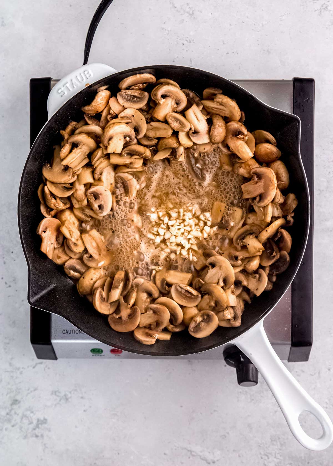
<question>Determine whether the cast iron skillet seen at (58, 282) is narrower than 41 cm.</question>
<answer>Yes.</answer>
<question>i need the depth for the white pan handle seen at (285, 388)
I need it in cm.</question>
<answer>61.6 cm.</answer>
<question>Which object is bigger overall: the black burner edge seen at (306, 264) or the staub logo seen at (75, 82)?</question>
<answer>The black burner edge.</answer>
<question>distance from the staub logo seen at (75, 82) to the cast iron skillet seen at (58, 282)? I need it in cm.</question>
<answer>20.9 cm.</answer>
